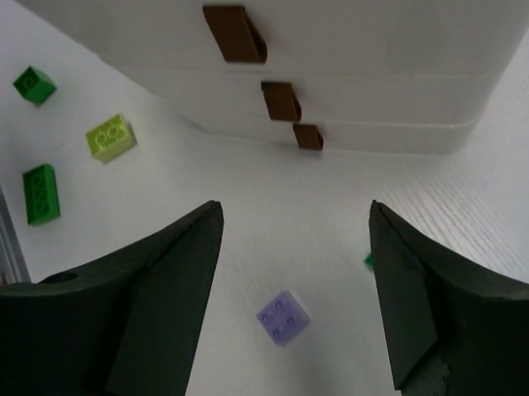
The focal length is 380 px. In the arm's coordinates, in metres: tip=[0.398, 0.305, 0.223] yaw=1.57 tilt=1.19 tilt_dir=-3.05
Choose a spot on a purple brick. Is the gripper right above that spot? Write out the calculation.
Purple brick: at (284, 318)
Spot straight below the gripper: (353, 251)
Gap right in the image ≈ -0.057 m
Gap up in the image ≈ -0.057 m
Image right, in the arm's axes = (cos(yaw), sin(yaw)) = (cos(1.57), sin(1.57)) = (0.001, 1.000)
Image up, in the arm's axes = (-sin(yaw), cos(yaw)) = (-1.000, 0.001)
Move = gap right × image right + gap up × image up = -0.057 × (0.001, 1.000) + (-0.057) × (-1.000, 0.001) = (0.057, -0.057) m
Target = tip + move = (0.398, 0.305) + (0.057, -0.057) = (0.455, 0.248) m
Distance to move = √(0.057² + (-0.057)²) = 0.081 m
Lined up (within 0.02 m)? 0.081 ≥ 0.02, so no
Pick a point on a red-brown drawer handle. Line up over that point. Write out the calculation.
Red-brown drawer handle: at (238, 39)
Spot straight below the gripper: (353, 251)
Gap right in the image ≈ -0.031 m
Gap up in the image ≈ 0.085 m
Image right, in the arm's axes = (cos(yaw), sin(yaw)) = (cos(1.57), sin(1.57)) = (0.001, 1.000)
Image up, in the arm's axes = (-sin(yaw), cos(yaw)) = (-1.000, 0.001)
Move = gap right × image right + gap up × image up = -0.031 × (0.001, 1.000) + 0.085 × (-1.000, 0.001) = (-0.085, -0.031) m
Target = tip + move = (0.398, 0.305) + (-0.085, -0.031) = (0.313, 0.274) m
Distance to move = √((-0.085)² + (-0.031)²) = 0.090 m
Lined up already (within 0.02 m)? 0.090 ≥ 0.02, so no
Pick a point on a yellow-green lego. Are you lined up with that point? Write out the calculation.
Yellow-green lego: at (111, 139)
Spot straight below the gripper: (353, 251)
Gap right in the image ≈ -0.258 m
Gap up in the image ≈ 0.119 m
Image right, in the arm's axes = (cos(yaw), sin(yaw)) = (cos(1.57), sin(1.57)) = (0.001, 1.000)
Image up, in the arm's axes = (-sin(yaw), cos(yaw)) = (-1.000, 0.001)
Move = gap right × image right + gap up × image up = -0.258 × (0.001, 1.000) + 0.119 × (-1.000, 0.001) = (-0.119, -0.258) m
Target = tip + move = (0.398, 0.305) + (-0.119, -0.258) = (0.279, 0.047) m
Distance to move = √((-0.119)² + (-0.258)²) = 0.284 m
Lined up (within 0.02 m)? 0.284 ≥ 0.02, so no
